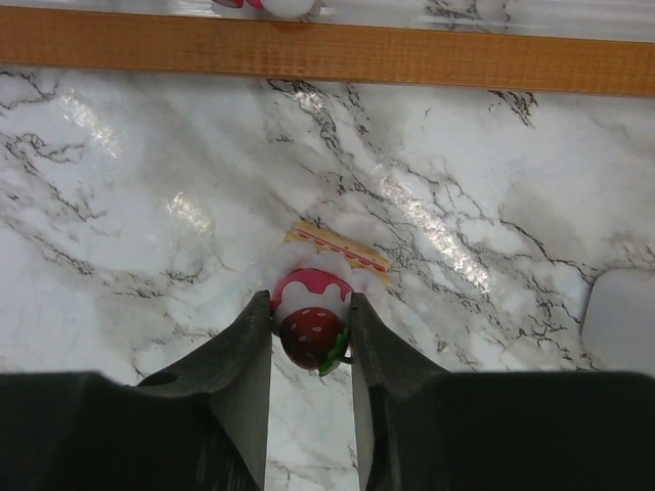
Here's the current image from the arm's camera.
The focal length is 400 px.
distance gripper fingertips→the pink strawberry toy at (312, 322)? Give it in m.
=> 0.022
